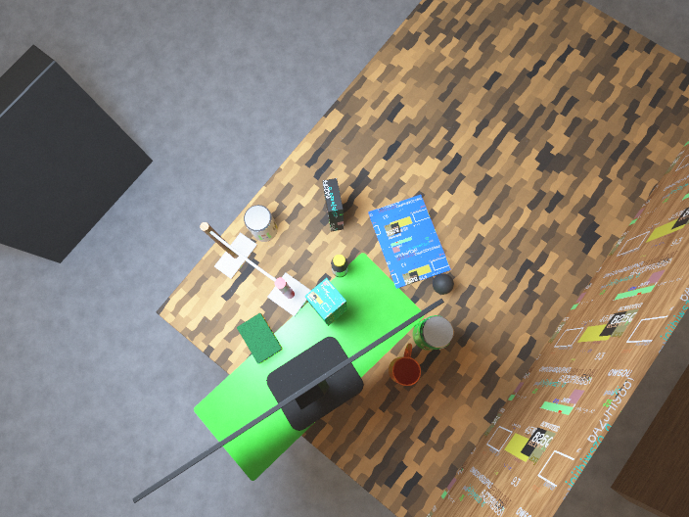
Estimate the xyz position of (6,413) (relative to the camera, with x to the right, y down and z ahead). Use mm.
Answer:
(-1584, 727, 2014)

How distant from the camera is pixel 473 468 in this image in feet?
3.44

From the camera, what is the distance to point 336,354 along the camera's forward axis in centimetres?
117.2

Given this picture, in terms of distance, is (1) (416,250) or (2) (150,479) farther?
(2) (150,479)

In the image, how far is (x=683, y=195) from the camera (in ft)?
3.52

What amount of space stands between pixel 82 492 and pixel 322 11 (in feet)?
8.83

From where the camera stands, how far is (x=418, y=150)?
1.31 metres

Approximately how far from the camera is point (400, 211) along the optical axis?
1261 millimetres

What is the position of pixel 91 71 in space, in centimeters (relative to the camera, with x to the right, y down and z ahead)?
(-138.2, -101.8, 241.4)

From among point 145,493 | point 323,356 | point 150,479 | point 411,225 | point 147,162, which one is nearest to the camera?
point 145,493

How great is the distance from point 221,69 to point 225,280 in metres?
1.63

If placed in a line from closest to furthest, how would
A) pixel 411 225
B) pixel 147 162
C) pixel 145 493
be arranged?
1. pixel 145 493
2. pixel 411 225
3. pixel 147 162

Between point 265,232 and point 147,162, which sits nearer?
point 265,232

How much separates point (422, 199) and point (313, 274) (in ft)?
1.23

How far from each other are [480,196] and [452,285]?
11.32 inches

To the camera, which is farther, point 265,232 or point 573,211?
point 573,211

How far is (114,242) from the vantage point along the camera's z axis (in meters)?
2.20

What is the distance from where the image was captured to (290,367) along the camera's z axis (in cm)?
116.5

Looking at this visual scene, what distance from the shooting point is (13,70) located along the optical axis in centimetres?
151.5

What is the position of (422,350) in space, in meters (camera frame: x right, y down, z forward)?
(0.208, 0.245, 1.185)

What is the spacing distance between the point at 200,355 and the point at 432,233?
4.423ft

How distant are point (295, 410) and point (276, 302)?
29.0cm

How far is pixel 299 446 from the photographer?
1.97m
